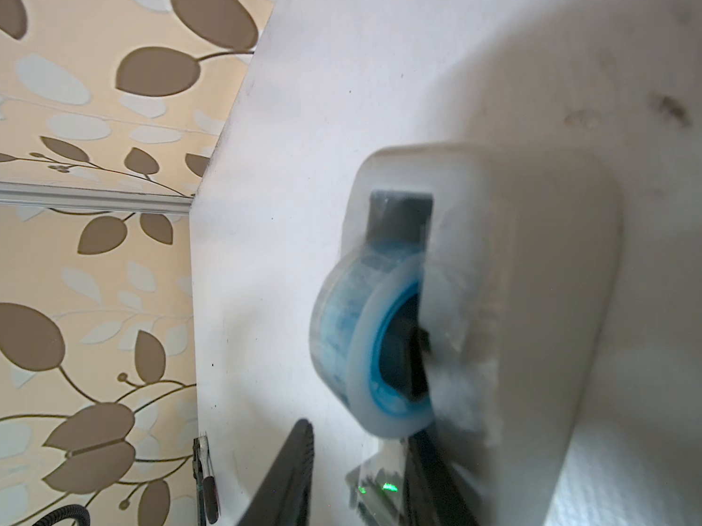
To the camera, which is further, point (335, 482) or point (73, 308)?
point (73, 308)

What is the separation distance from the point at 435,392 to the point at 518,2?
0.381 ft

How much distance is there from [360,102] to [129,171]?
61.3cm

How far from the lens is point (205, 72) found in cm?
37.1

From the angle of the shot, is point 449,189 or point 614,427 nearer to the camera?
point 449,189

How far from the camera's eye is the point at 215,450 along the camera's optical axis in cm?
51.6

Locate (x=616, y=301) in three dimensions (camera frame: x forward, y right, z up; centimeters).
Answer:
(8.4, 7.1, -0.9)

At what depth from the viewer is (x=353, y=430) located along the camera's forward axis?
183mm

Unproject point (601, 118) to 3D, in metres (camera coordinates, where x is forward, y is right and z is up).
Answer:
(0.085, 0.068, 0.037)

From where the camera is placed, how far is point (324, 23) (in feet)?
0.667

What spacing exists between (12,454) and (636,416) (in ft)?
2.921

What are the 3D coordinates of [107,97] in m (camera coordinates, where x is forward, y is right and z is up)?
(0.408, -0.316, 0.201)

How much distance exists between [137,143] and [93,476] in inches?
23.91

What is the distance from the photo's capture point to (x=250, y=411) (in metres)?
0.343

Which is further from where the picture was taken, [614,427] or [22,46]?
[22,46]

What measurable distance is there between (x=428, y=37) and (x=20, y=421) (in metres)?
0.866

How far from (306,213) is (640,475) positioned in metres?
0.198

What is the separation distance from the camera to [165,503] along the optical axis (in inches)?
27.17

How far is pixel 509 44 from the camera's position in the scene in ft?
0.342

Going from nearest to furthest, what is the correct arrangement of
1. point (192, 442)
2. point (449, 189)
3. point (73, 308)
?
point (449, 189)
point (73, 308)
point (192, 442)

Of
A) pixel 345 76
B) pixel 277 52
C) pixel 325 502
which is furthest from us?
pixel 277 52

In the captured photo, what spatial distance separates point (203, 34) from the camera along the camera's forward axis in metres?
0.323

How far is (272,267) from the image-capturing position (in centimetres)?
28.1
